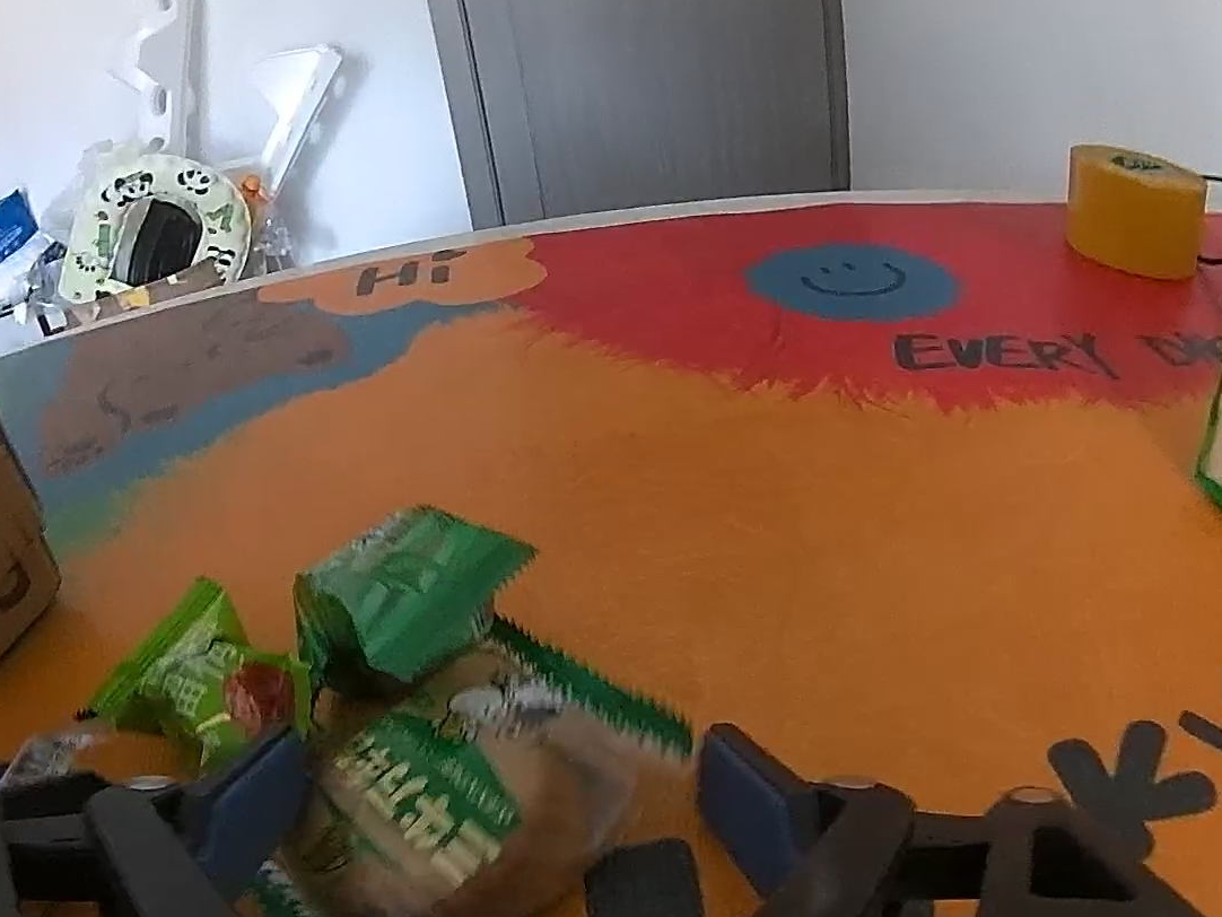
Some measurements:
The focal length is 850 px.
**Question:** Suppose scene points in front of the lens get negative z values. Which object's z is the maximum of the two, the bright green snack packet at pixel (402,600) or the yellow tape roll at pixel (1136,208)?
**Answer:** The bright green snack packet

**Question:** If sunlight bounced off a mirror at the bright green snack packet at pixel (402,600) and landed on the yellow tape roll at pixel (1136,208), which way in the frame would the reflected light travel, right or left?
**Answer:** Right

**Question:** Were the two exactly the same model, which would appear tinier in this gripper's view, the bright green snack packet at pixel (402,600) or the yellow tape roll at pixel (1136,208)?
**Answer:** The yellow tape roll

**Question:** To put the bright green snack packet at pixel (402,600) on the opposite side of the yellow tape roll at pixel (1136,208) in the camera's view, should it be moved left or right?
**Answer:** Right

